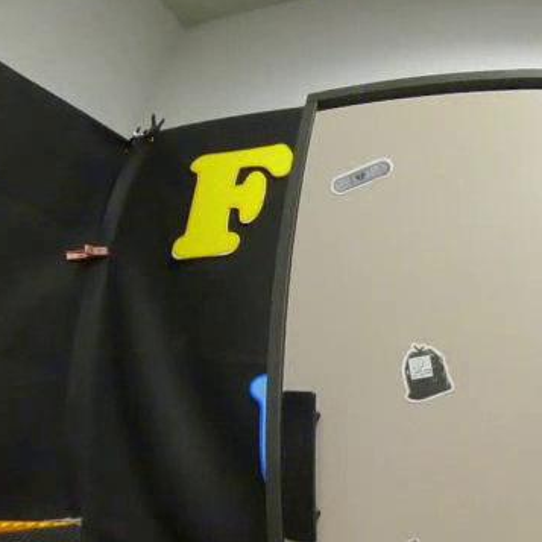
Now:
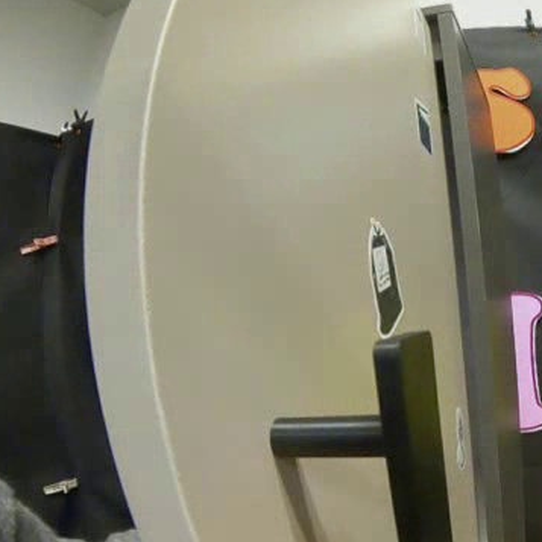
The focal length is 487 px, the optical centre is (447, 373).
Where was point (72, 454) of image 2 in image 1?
[80, 488]
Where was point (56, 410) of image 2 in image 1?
[78, 439]
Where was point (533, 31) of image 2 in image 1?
out of view
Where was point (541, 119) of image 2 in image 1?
out of view
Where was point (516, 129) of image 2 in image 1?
out of view
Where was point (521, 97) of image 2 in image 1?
out of view
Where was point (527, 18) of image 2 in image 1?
out of view
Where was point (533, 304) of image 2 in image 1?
out of view
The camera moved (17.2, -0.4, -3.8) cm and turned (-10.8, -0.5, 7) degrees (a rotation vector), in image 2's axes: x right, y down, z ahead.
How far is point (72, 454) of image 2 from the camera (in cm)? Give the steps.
Match in image 1: (80, 488)
Lens distortion: too large to triangulate
Depth: about 95.6 cm
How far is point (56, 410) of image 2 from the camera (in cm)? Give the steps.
Match in image 1: (78, 439)
Lens distortion: too large to triangulate
Depth: about 93.8 cm
